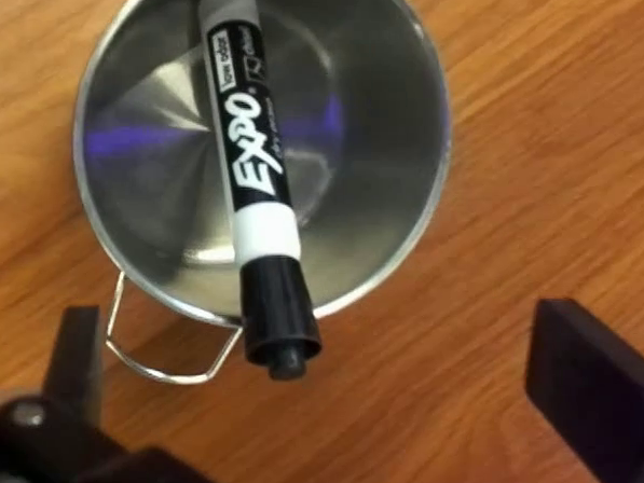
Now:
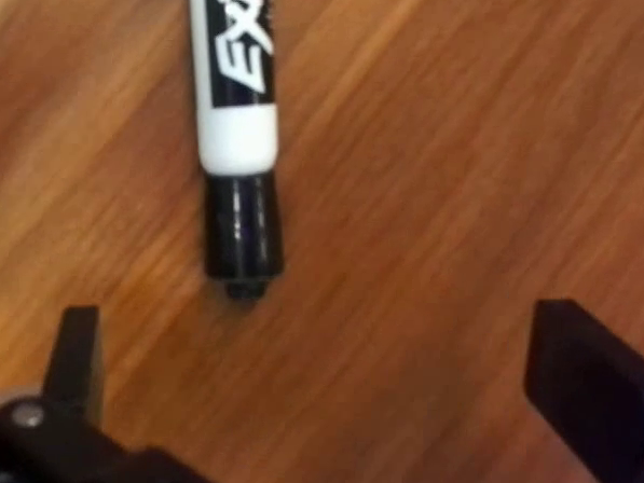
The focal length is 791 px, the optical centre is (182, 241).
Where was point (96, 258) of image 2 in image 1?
out of view
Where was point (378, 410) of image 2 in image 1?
out of view
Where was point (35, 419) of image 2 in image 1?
on the gripper
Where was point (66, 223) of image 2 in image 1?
out of view
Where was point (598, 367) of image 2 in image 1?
on the gripper
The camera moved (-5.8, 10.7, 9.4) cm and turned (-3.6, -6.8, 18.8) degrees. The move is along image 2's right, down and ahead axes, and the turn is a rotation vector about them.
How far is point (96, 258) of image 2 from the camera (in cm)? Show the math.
Match in image 1: out of view, so can't triangulate
Depth by eye ≈ 18.1 cm
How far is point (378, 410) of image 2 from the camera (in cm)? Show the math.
Match in image 1: out of view, so can't triangulate
Depth by eye ≈ 19.5 cm
